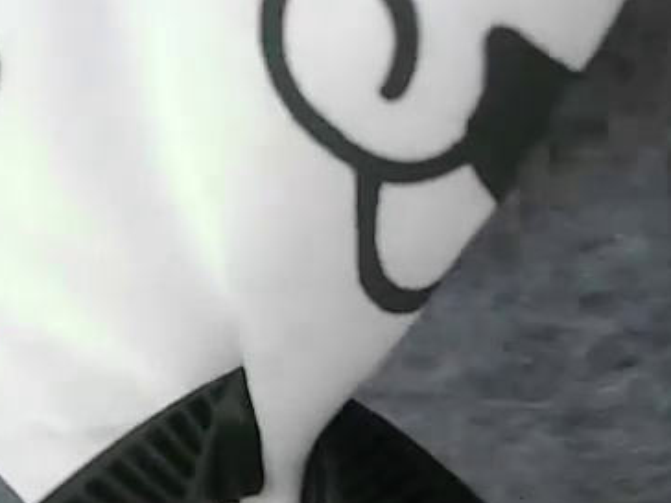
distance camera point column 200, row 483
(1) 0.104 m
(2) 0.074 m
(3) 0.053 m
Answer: (1) 0.104 m
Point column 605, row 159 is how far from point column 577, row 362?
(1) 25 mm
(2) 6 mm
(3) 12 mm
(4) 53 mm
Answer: (4) 53 mm
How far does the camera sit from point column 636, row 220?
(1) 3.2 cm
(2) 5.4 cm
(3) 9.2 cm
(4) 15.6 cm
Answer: (4) 15.6 cm
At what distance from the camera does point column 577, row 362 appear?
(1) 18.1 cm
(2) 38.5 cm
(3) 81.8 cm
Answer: (1) 18.1 cm
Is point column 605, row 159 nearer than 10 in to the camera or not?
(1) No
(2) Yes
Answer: (2) Yes
